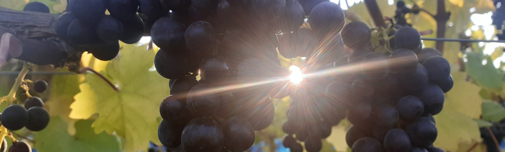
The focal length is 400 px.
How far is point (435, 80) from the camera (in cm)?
19.1
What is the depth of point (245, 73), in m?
0.14
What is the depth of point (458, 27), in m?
0.34
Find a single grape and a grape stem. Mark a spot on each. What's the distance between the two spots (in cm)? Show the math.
Single grape: at (170, 65), depth ~ 15.5 cm
Grape stem: at (99, 75), depth ~ 22.6 cm
Offset in the image plane ~ 5.6 cm
Depth offset = 22.6 - 15.5 = 7.1 cm
Distance = sqrt(offset in the image plane**2 + depth offset**2) = sqrt(5.6**2 + 7.1**2) = 9.0 cm
